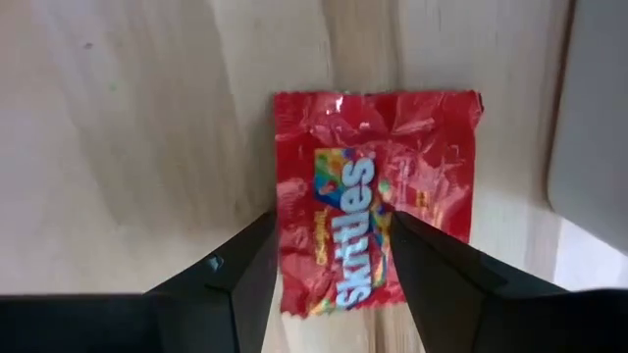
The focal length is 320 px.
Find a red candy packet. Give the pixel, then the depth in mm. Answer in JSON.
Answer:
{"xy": [373, 210], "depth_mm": 106}

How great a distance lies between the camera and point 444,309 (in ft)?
0.244

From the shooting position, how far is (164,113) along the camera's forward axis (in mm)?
93

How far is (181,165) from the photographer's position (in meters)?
0.099

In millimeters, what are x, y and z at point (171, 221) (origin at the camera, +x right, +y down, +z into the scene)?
(-46, 15, 103)

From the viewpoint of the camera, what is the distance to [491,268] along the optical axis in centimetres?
6.9

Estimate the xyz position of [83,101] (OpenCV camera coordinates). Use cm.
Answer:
(-6.3, -2.0, 8.8)

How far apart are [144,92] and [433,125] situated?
0.088m

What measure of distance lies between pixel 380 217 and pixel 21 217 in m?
0.109

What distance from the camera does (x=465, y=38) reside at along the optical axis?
0.350 feet

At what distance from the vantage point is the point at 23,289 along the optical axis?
0.327 feet

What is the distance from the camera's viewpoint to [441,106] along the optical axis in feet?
0.337

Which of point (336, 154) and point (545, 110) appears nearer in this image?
point (336, 154)

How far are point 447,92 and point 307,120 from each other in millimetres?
47

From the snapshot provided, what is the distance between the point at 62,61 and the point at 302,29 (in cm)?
6.5

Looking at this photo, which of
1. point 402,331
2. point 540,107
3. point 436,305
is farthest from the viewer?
point 402,331

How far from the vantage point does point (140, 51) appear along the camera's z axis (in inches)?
3.42

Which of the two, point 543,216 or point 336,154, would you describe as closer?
point 336,154
